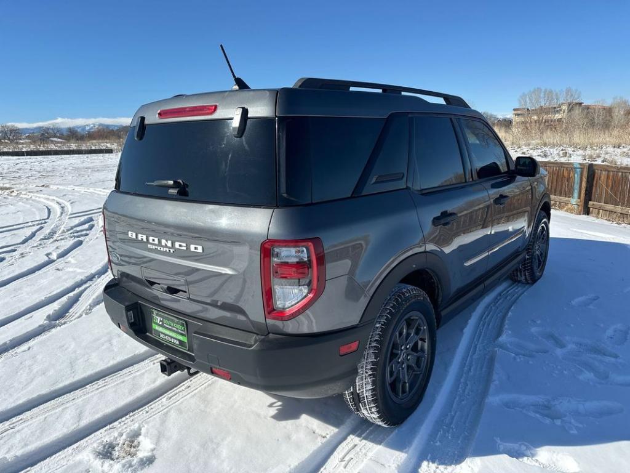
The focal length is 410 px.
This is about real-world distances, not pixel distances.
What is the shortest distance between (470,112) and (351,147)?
6.18 feet

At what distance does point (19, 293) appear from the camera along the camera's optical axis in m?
4.61

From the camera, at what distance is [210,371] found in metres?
2.20

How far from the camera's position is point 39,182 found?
15.6 metres

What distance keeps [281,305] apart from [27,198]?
510 inches

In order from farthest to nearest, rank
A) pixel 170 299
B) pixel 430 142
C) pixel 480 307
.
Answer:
1. pixel 480 307
2. pixel 430 142
3. pixel 170 299

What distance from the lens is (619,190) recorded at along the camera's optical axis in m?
8.30

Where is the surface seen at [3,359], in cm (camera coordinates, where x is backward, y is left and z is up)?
(-325, 248, -98)

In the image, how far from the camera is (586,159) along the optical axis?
14445mm

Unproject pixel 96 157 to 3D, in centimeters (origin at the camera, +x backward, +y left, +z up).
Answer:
(-3139, 1677, 603)

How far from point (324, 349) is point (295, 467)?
2.44ft

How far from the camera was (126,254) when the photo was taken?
261 cm

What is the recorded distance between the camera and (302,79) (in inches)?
88.8

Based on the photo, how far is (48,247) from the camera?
6566mm

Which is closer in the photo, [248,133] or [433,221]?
[248,133]

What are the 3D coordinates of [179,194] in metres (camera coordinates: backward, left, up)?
(-2.27, 0.75, 0.23)

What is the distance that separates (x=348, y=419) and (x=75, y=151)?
138ft

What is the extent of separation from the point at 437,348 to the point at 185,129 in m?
2.58

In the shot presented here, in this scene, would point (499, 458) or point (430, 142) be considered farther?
point (430, 142)

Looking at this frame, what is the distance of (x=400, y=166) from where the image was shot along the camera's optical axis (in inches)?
101

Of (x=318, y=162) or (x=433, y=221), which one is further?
(x=433, y=221)

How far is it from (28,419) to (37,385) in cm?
37

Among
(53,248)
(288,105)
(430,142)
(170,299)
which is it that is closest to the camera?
(288,105)
